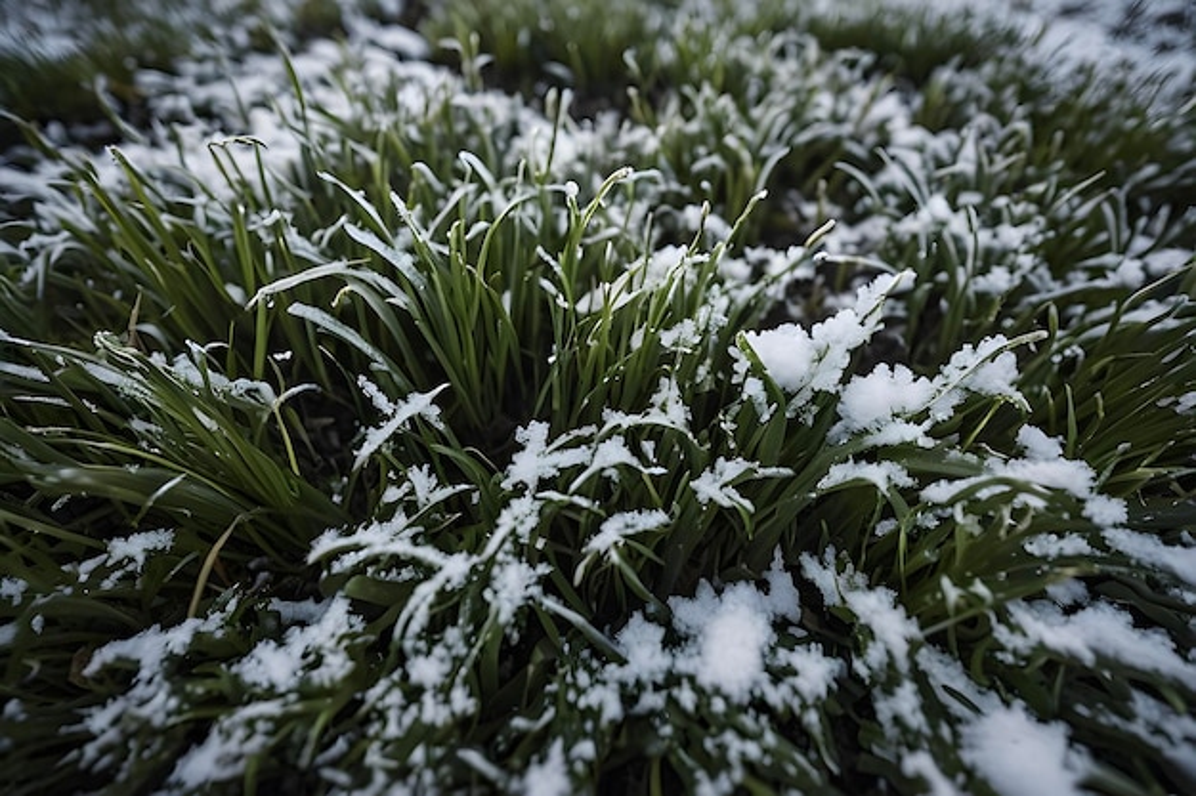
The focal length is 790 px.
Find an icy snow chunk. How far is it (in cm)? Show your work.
Location: (816, 346)
Opposite edges: (740, 382), (902, 275)
Apparent size = √((902 − 740)² + (382 − 275)²) = 194 px
Real size ≈ 6.5 cm
Depth = focal length × real size / apparent size = 790 × 6.5 / 194 = 26.5 cm
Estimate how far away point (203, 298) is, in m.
0.30
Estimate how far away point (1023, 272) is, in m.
0.33
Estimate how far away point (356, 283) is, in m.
0.27
